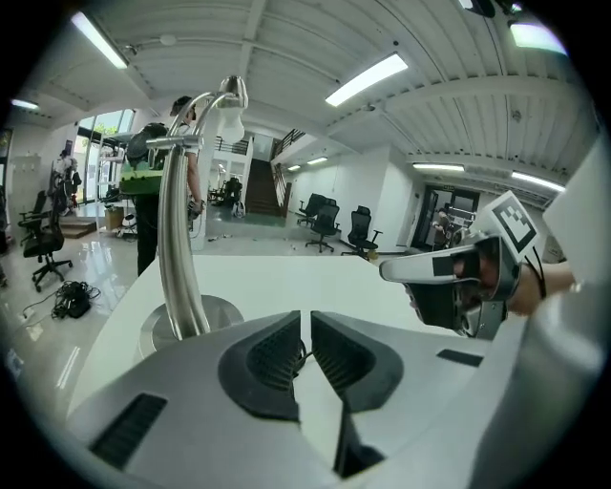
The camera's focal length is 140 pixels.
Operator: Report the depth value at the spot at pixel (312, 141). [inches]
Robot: 139.2 inches
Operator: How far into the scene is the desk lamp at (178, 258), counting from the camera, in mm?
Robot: 106 millimeters
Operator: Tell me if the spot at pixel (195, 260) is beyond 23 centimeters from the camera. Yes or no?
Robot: Yes
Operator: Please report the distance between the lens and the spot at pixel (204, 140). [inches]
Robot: 79.3 inches
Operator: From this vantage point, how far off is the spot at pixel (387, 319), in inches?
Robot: 11.8 inches
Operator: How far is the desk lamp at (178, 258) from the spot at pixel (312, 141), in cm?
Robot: 448.0 centimeters
